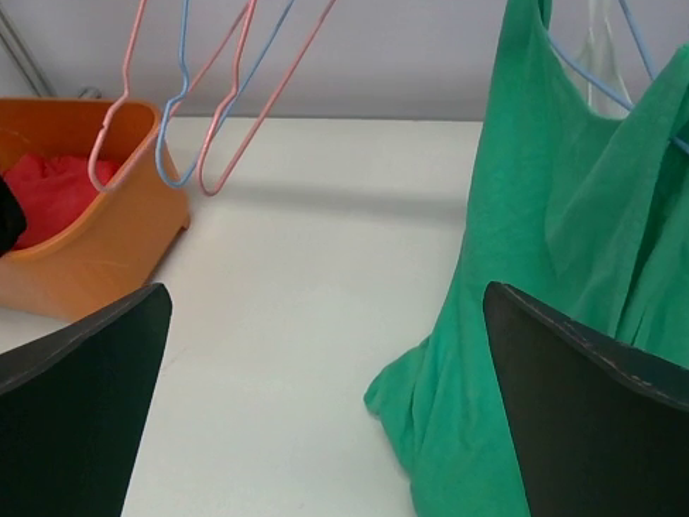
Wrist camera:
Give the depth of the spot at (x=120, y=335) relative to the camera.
12 centimetres
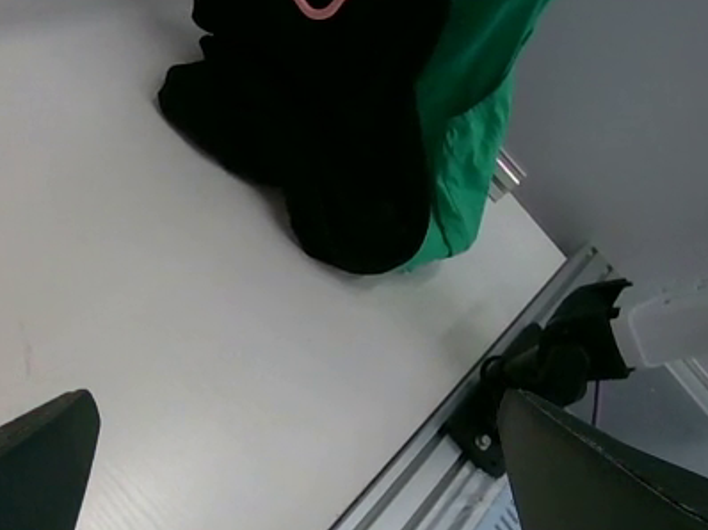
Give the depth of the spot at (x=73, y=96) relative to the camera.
59 centimetres
